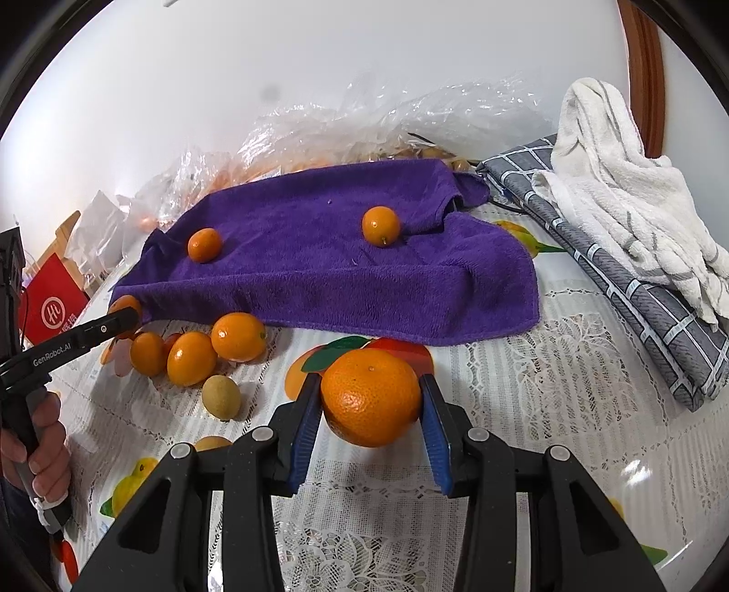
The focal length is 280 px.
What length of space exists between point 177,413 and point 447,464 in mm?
168

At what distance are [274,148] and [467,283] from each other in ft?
1.18

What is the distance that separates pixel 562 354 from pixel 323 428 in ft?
0.46

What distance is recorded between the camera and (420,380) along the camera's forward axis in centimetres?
11.1

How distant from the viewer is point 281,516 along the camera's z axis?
0.10 metres

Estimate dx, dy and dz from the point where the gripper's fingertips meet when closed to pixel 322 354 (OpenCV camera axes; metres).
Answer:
(-0.029, -0.010, 0.033)

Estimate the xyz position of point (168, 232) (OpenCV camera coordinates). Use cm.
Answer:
(-25.2, -9.8, 27.4)

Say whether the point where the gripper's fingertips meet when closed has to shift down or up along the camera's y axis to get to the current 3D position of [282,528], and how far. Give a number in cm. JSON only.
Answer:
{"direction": "down", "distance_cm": 6.3}

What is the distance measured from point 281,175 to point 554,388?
356 mm

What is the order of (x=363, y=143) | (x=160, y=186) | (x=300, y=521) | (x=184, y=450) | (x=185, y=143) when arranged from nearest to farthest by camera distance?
(x=184, y=450), (x=300, y=521), (x=363, y=143), (x=160, y=186), (x=185, y=143)

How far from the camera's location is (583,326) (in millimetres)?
142

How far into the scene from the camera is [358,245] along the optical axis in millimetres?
226

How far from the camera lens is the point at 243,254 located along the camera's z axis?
0.25 metres

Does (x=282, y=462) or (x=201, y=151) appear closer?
(x=282, y=462)

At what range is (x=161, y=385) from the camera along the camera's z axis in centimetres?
16.1

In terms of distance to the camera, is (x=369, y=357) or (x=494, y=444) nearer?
(x=494, y=444)

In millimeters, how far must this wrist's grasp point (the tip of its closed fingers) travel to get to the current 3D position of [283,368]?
61

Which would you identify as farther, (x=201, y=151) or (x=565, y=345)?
(x=201, y=151)

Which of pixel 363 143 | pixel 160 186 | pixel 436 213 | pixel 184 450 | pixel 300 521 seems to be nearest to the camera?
pixel 184 450

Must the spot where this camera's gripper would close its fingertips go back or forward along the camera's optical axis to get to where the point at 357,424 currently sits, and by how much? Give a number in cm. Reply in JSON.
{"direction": "back", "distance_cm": 3.6}

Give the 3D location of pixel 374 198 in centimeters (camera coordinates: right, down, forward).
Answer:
(0.4, -12.1, 28.9)

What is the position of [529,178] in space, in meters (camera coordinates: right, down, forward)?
(0.162, -0.133, 0.229)

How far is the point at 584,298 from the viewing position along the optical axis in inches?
6.14

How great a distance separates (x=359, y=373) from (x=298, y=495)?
0.07m

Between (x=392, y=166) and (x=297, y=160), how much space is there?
154 mm

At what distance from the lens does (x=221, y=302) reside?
17.8 cm

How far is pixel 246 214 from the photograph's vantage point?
0.32m
